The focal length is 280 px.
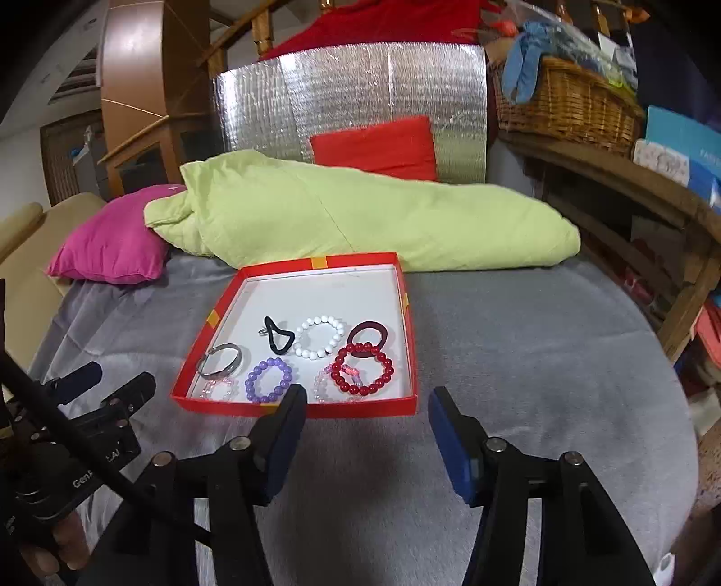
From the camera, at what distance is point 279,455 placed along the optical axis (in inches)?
3.06

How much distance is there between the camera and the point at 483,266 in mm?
418

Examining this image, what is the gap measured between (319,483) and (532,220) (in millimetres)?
475

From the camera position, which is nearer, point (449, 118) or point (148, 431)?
point (148, 431)

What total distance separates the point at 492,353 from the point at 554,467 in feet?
0.807

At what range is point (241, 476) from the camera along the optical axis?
6.4 centimetres

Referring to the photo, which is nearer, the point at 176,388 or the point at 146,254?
the point at 176,388

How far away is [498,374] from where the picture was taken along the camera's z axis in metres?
0.267

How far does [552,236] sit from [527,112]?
1.279 feet

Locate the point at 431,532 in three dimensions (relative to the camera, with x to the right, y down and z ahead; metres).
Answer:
(0.050, 0.162, 0.158)

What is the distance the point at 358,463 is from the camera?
21.1 centimetres

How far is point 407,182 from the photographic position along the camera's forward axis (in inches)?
18.20

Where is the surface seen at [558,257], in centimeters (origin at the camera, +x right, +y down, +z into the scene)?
(33.9, -10.6, 39.3)

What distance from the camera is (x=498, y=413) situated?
231 millimetres

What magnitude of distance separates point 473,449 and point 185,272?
0.638 meters

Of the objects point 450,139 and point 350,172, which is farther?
point 450,139

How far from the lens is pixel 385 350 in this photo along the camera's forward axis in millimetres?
303

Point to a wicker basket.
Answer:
[568,104]
